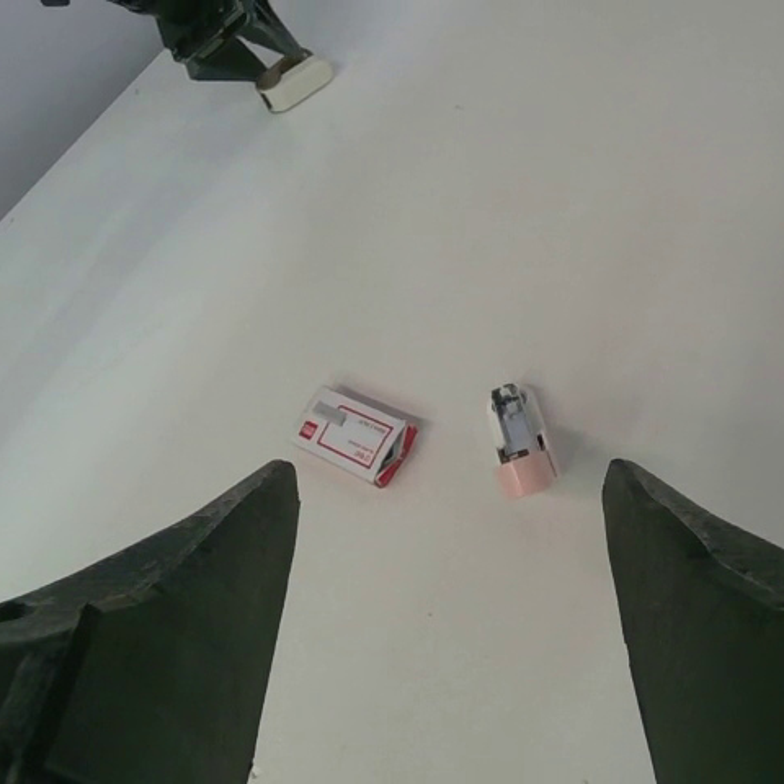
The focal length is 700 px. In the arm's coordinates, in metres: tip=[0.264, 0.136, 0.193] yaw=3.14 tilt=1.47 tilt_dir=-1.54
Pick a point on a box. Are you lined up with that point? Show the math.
Box: pixel (348, 432)
Where the gripper would land if it went straight down: (604, 660)
Offset right in the image ≈ -0.126 m
Offset up in the image ≈ 0.130 m
Image right, in the arm's axes = (cos(yaw), sin(yaw)) = (cos(3.14), sin(3.14)) = (-1.000, 0.002)
Image up, in the arm's axes = (-sin(yaw), cos(yaw)) = (-0.002, -1.000)
Move = offset right × image right + offset up × image up = -0.126 × (-1.000, 0.002) + 0.130 × (-0.002, -1.000) = (0.126, -0.130) m
New position = tip + move = (0.264, 0.136) + (0.126, -0.130) = (0.390, 0.006) m
Distance to move = √(0.126² + (-0.130)²) = 0.181 m
Lined up (within 0.02 m)? 0.181 ≥ 0.02, so no
